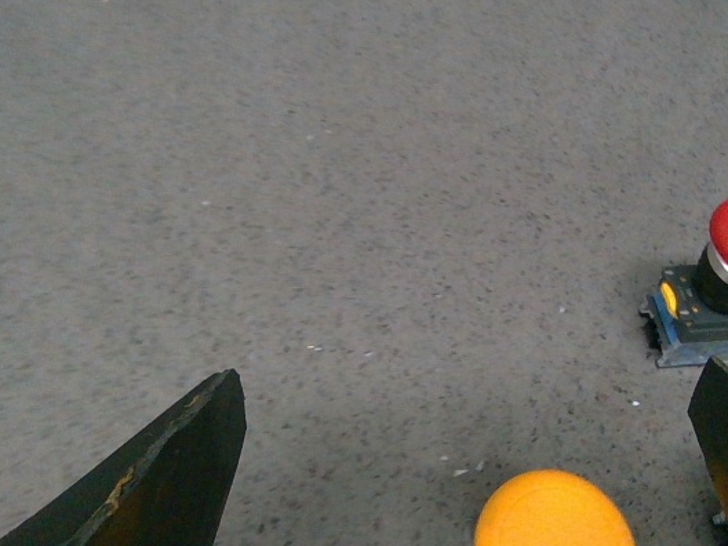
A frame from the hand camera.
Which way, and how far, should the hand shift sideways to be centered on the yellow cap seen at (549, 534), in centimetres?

Right 2.4 cm

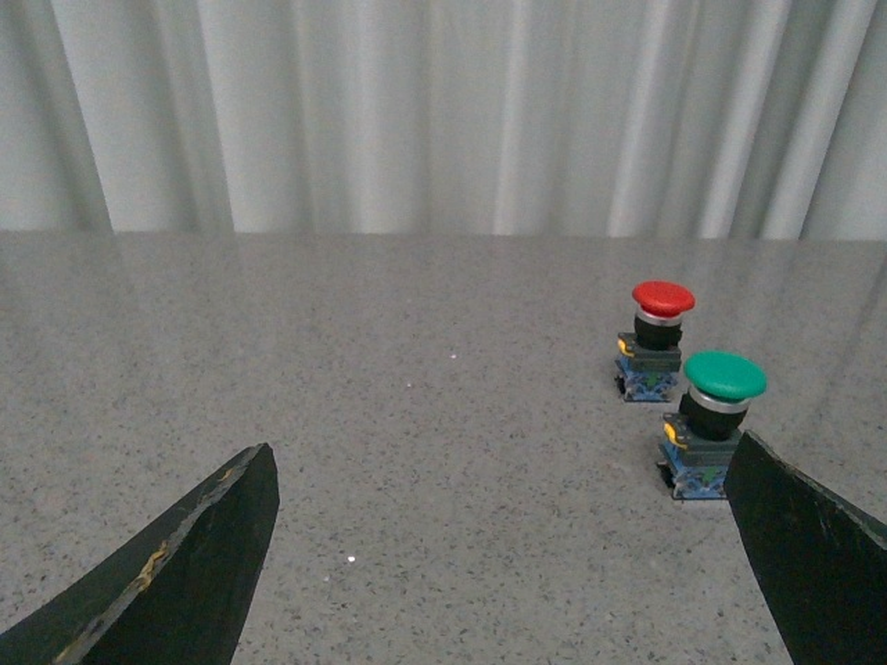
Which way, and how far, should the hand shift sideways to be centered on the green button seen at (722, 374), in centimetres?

Right 12.9 cm

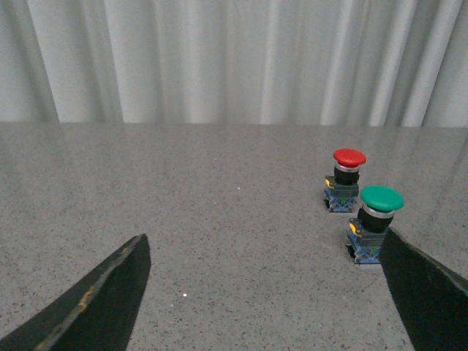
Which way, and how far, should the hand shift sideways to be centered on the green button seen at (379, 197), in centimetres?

Right 12.7 cm

